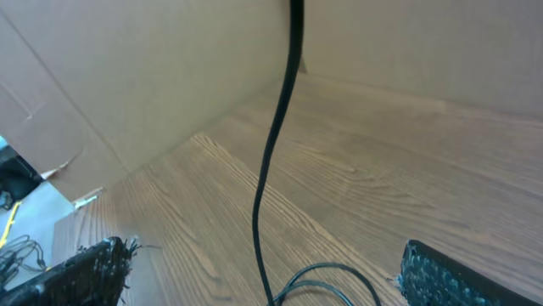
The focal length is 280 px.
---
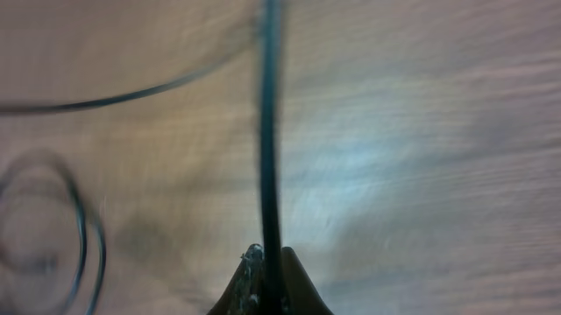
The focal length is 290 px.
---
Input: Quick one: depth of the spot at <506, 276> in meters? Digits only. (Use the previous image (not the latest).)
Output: 0.290
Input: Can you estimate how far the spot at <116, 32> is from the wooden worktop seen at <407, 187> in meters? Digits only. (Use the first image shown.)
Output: 0.672
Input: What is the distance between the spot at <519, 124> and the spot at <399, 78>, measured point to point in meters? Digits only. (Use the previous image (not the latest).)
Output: 0.239
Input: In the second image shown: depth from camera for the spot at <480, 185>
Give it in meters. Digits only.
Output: 0.227
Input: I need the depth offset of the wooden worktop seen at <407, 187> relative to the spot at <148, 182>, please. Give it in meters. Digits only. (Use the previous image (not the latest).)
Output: -0.260
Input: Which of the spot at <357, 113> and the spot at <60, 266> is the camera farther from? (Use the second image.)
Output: spot at <60, 266>
